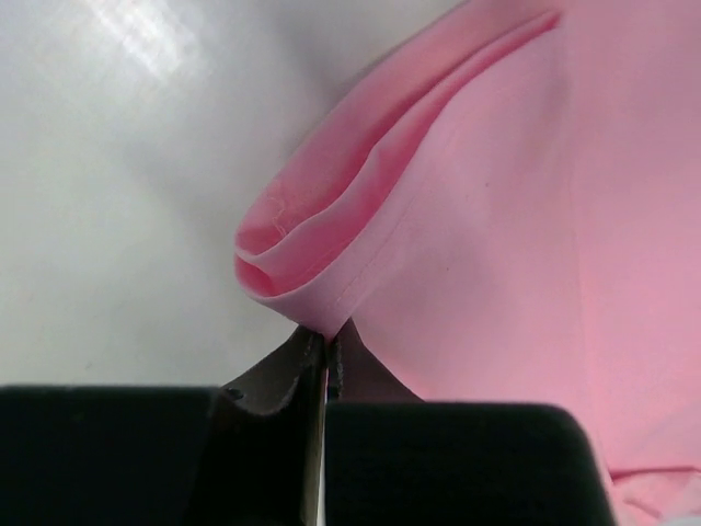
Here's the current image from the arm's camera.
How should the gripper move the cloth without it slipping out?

Keep a firm pinch and lift slowly.

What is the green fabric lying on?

The fabric is pink; it's on a pale surface.

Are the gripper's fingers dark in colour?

Yes, the gripper's fingers are black or very dark.

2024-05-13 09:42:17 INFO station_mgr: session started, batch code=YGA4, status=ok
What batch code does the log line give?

YGA4

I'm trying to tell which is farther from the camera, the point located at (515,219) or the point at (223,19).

the point located at (515,219)

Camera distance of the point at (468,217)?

181 millimetres

